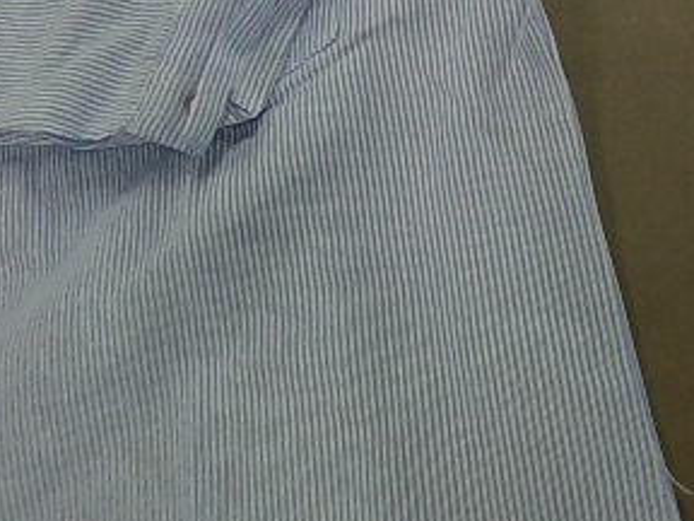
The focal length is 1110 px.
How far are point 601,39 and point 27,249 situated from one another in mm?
228

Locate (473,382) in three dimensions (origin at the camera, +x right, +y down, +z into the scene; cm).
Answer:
(4.1, 3.9, 36.2)

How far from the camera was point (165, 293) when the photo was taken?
15.65 inches

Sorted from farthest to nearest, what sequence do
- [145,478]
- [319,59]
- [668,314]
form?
[319,59], [145,478], [668,314]

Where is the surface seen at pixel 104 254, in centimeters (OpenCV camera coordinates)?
(-8.8, -0.2, 41.5)

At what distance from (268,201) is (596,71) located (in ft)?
0.412

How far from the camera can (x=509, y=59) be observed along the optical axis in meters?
0.396

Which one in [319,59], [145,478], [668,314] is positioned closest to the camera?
[668,314]

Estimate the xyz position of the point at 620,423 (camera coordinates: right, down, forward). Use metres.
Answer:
(0.085, 0.051, 0.346)

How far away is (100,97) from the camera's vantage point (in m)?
0.424

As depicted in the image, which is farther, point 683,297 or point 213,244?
point 213,244

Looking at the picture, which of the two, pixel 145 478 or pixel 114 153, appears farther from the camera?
pixel 114 153

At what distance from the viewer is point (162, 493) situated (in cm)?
38.5

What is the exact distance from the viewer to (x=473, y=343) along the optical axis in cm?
36.6

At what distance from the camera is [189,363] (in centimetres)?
39.9

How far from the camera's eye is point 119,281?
406 mm

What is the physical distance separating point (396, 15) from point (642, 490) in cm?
19.2

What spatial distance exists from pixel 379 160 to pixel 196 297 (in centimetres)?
8.1

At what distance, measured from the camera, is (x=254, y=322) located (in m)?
0.397

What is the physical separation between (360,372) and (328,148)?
82 mm

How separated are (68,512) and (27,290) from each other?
0.278 ft

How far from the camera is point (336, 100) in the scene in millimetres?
407
